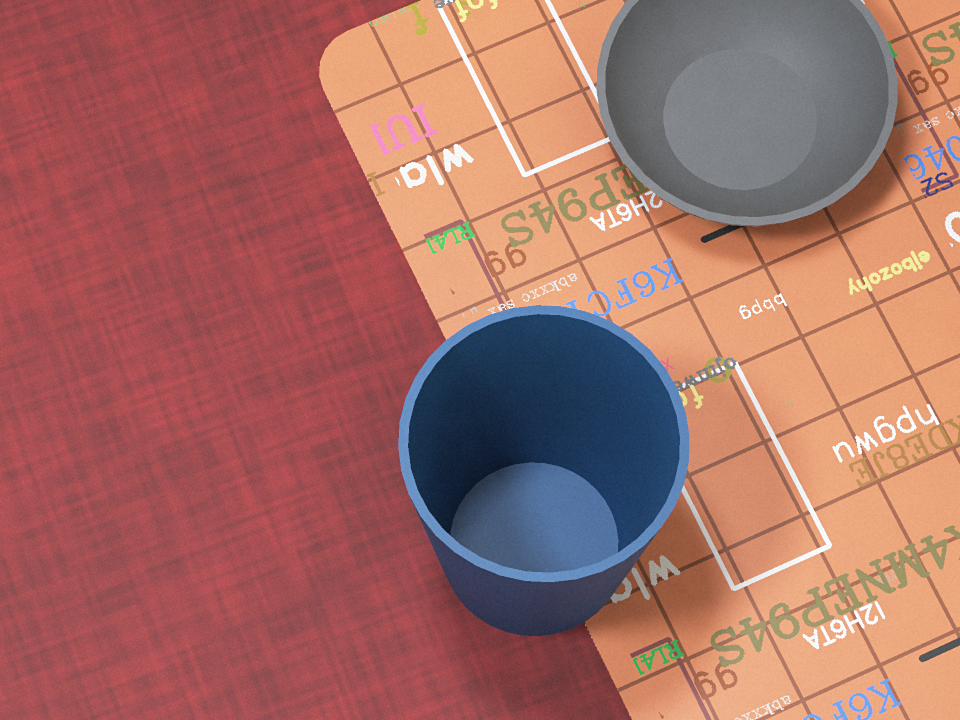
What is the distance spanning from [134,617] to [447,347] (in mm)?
163

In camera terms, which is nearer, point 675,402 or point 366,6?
point 675,402

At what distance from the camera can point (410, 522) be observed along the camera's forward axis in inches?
46.64

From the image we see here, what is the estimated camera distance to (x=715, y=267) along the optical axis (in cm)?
121.6

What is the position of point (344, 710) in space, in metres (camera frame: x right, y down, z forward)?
(-0.045, 0.116, 1.163)

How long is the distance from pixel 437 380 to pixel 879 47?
0.727 feet

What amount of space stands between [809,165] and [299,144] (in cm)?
17.8

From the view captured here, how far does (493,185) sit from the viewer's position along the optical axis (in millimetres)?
1225

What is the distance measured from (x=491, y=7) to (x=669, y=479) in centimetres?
23.5

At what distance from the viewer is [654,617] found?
1174 mm

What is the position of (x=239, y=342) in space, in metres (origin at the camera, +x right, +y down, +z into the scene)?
(-0.082, -0.006, 1.205)

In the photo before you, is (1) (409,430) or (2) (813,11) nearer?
(1) (409,430)

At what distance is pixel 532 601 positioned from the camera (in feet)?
3.606

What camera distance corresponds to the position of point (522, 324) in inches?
43.11

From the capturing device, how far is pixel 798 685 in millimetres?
1167

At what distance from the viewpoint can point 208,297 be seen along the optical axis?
3.972 feet

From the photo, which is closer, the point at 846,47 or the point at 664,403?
the point at 664,403
